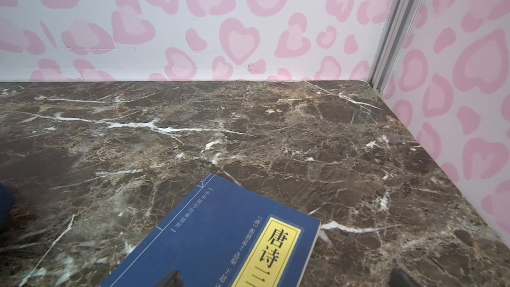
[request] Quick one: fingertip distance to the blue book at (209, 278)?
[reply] 9.8 centimeters.
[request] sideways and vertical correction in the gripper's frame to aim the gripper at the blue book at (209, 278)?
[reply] 5.7 centimeters left, then 6.8 centimeters down.
